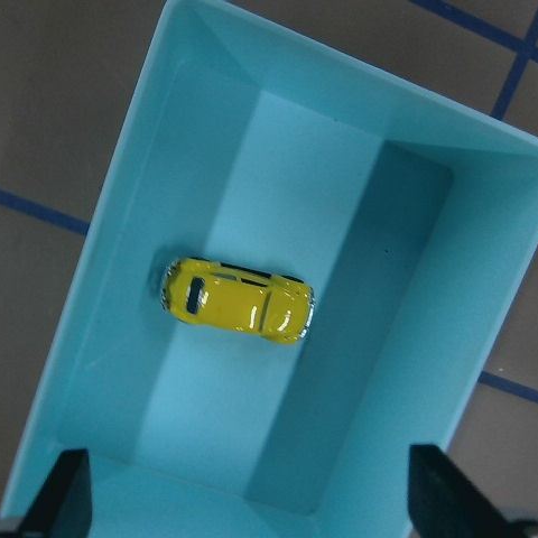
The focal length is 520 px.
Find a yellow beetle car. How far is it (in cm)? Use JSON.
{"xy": [216, 294], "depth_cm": 35.6}
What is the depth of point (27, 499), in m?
0.321
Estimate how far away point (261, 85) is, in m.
0.362
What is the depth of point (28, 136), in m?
0.367
